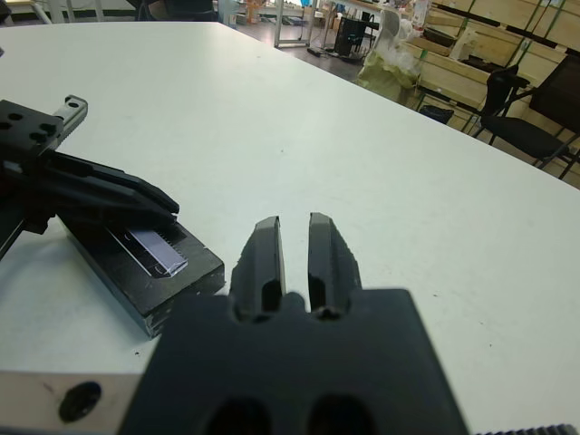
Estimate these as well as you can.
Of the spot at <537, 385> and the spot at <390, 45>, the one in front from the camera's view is the spot at <537, 385>.
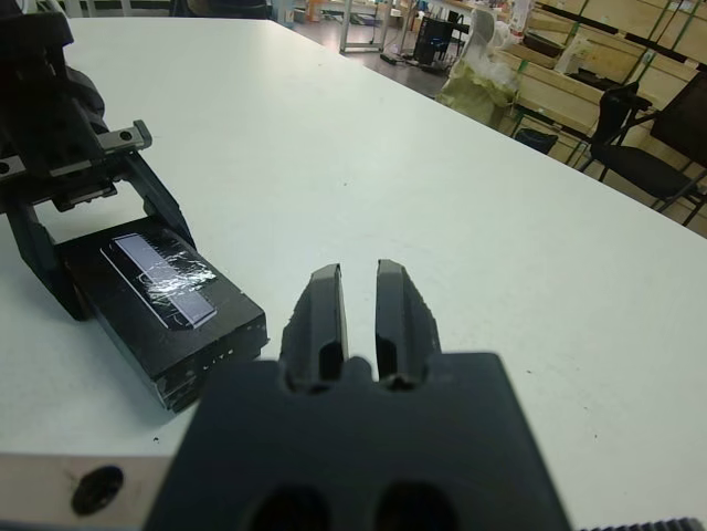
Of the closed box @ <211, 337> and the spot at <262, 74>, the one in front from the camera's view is the closed box @ <211, 337>.
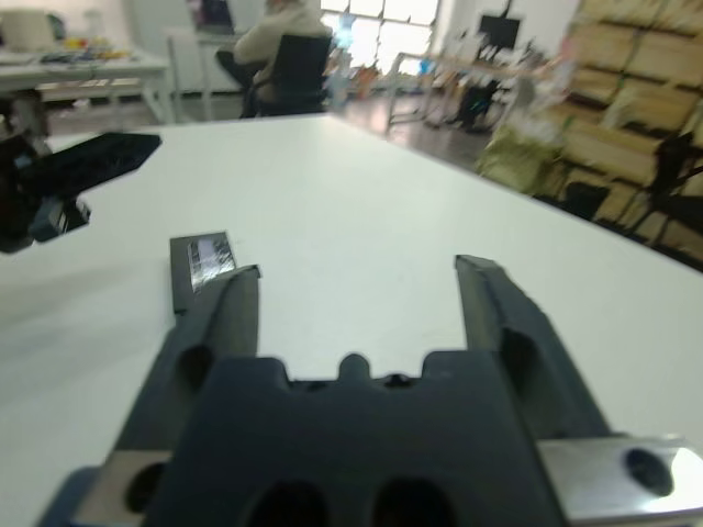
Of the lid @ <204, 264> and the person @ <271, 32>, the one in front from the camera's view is the lid.
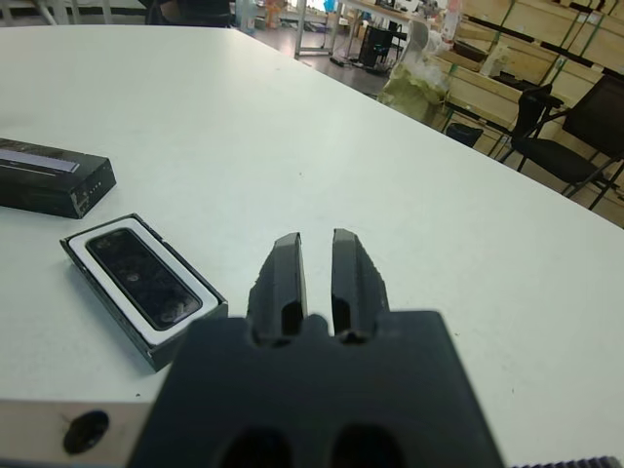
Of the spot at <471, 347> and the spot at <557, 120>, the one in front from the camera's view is the spot at <471, 347>.
